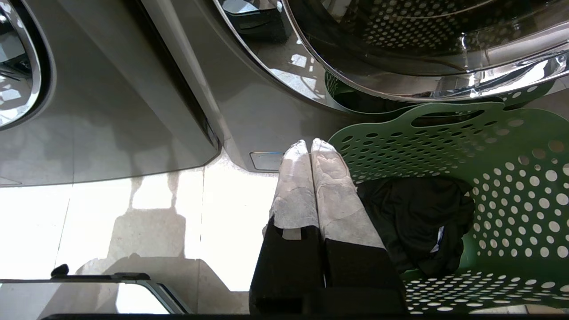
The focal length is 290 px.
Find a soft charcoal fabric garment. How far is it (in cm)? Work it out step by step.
Pixel: (414, 206)
Opposite edges: (415, 178), (418, 268)
Size in the image = sqrt((418 - 415)^2 + (268 - 178)^2) = 90 px
Actual size: about 18.8 cm
Distance = focal length * actual size / size in the image = 290 * 18.8 / 90 = 60.6 cm
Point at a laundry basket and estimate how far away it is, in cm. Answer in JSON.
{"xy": [500, 150], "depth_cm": 51.4}
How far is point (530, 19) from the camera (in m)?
0.30
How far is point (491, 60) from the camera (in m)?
0.34
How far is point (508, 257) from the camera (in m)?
0.54
